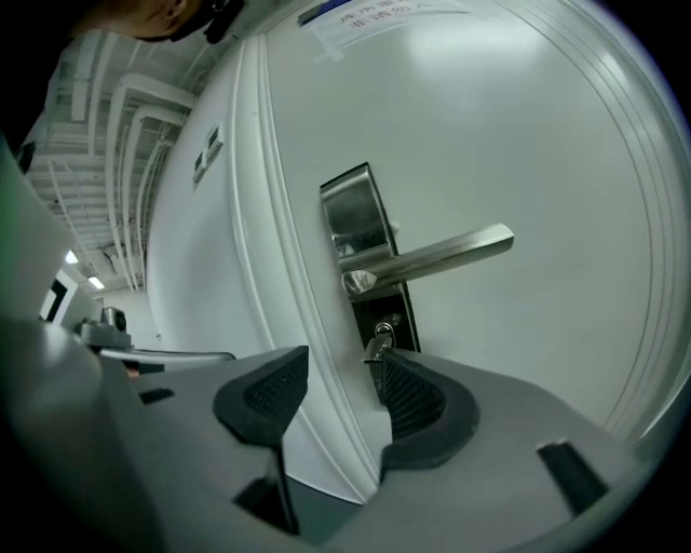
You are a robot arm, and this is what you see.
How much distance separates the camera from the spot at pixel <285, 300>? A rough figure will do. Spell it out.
Twenty-four centimetres.
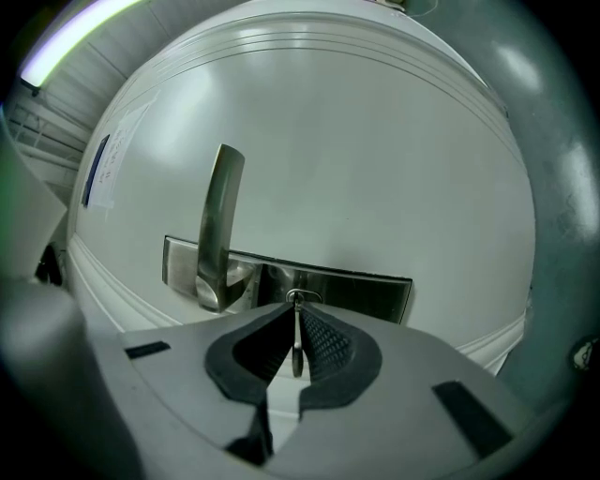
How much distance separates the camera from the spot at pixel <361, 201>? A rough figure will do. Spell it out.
Fifteen centimetres.
